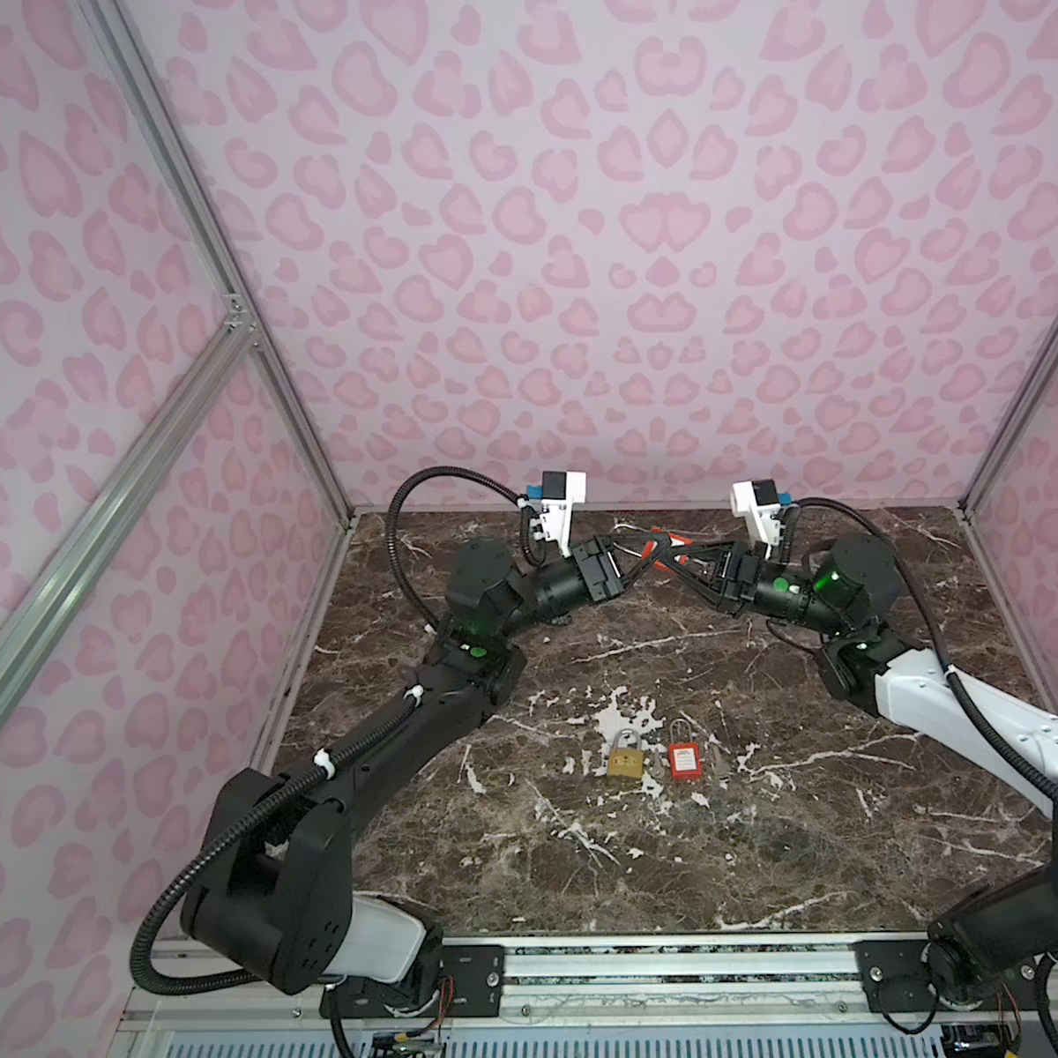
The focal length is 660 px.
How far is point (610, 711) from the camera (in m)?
0.97
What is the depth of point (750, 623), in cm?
106.7
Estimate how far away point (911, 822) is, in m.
0.87
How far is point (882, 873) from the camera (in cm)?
82.3
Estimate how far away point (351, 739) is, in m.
0.51
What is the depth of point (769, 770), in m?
0.91
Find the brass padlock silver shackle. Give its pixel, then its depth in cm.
(625, 762), 90.2 cm
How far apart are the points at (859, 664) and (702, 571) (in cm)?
18.1
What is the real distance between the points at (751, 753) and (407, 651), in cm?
54.6
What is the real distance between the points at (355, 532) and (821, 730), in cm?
87.1
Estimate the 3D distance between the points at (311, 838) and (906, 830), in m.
0.74
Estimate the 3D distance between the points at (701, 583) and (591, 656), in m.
0.40
